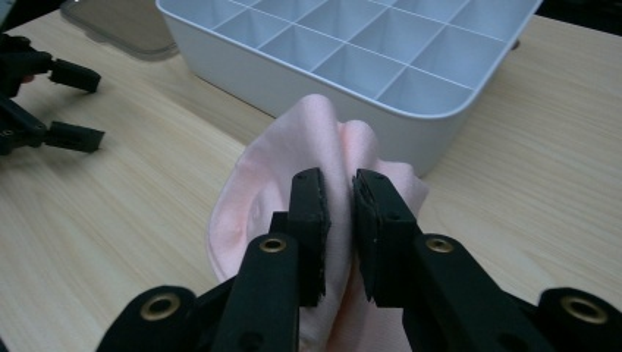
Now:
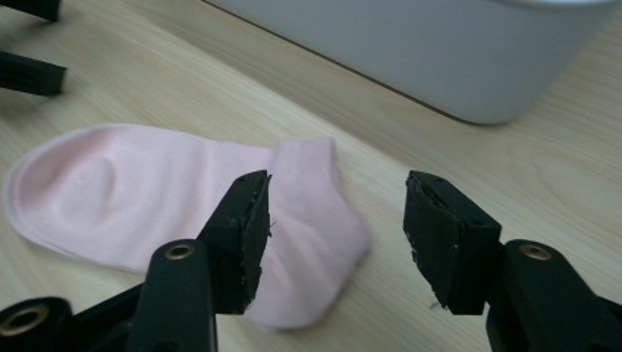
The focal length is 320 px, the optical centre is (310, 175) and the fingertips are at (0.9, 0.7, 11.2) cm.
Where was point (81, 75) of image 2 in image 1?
[111, 136]
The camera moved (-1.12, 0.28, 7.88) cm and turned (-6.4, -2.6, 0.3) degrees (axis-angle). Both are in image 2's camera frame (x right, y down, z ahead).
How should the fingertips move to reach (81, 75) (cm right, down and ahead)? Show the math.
Match in image 1: (111, 136)
Lens distortion: small
Without the rotation = (111, 136) rotated by (6.4, 2.6, -0.3) degrees = (127, 102)
Shift in x = 127 − 81 = 46 px
Pixels from centre = 127 − 310 = -183 px
Depth = (focal length × move right − pixels from centre × move ahead) ÷ shift = (320 × (-1.12) − (-183) × 7.88) ÷ 46 = (-358.4 − (-1442.04)) ÷ 46 = 1083.64 ÷ 46 = 23.6 cm
Right of the camera ≈ -17.1 cm
Down from the camera ≈ -7.4 cm
From the fingertips = (right, down, depth) − fingertips = (-17.1, -7.4, 23.6) − (0.9, 0.7, 11.2) = (-18.0, -8.1, 12.4) cm
If I closed now, would that point be between the fingertips? no
